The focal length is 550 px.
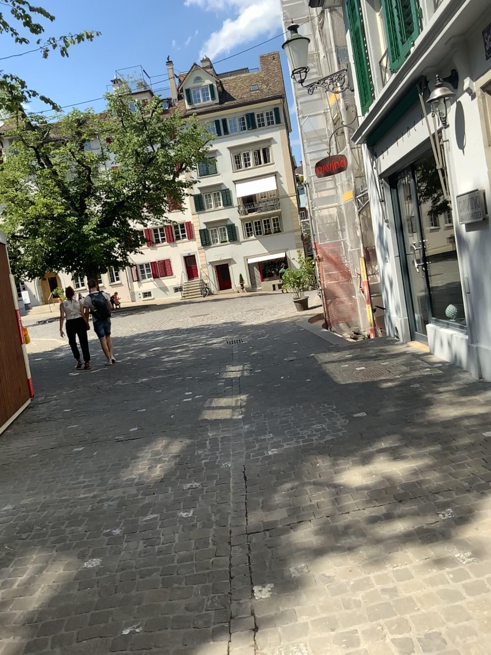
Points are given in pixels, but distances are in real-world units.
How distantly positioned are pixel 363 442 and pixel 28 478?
267 centimetres

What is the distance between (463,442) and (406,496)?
0.81 m

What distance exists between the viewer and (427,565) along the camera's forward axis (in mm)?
2385

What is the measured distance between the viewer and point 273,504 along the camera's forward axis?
3348mm

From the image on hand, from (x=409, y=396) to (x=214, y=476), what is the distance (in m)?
2.04

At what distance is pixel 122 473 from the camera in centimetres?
426

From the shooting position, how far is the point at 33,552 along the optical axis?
10.4 ft

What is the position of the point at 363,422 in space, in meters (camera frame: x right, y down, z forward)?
(0.97, 0.80, 4.55)

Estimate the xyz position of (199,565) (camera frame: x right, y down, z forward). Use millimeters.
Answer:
(-238, 1216, 2773)

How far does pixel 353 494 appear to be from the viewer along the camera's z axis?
325 cm

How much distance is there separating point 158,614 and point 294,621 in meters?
0.63

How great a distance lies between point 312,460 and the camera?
3.93m

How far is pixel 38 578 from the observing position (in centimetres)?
287

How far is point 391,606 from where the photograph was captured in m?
2.17

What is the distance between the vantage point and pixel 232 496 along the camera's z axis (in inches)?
141

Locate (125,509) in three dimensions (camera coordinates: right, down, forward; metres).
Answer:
(-0.80, 1.21, 3.60)
